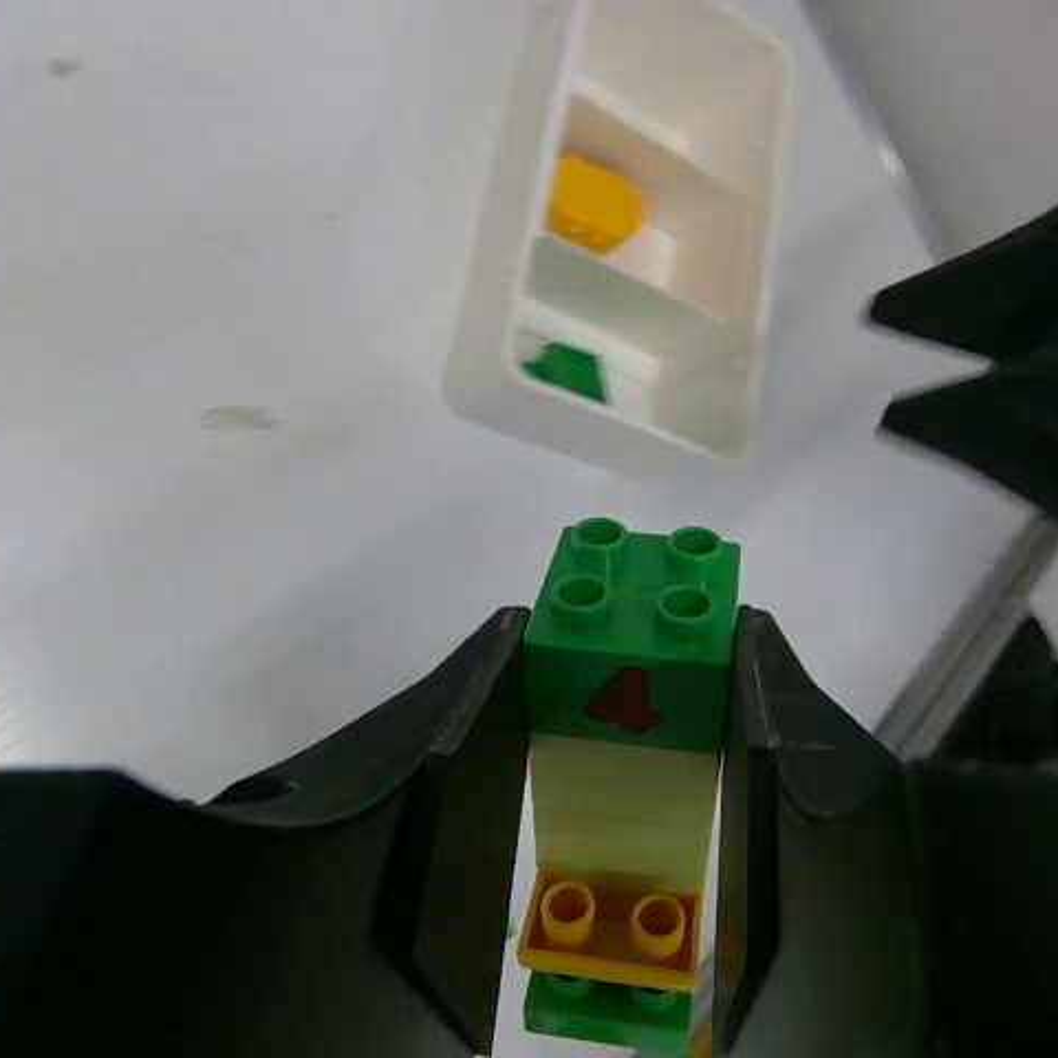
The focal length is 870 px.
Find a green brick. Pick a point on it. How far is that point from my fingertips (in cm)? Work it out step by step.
Where the fingertips would meet: at (606, 633), depth ≈ 14.9 cm
Green brick: at (569, 1008), depth ≈ 15.9 cm
Ahead = object depth − fingertip depth = 15.9 − 14.9 = 1.0 cm
Right of the fingertips ≈ -0.7 cm
Down from the fingertips ≈ 7.1 cm
Distance = √(ahead² + right² + down²) = √(1.0² + (-0.7)² + 7.1²) = 7.2 cm
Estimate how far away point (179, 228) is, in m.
0.392
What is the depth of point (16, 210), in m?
0.356
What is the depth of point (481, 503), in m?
0.458
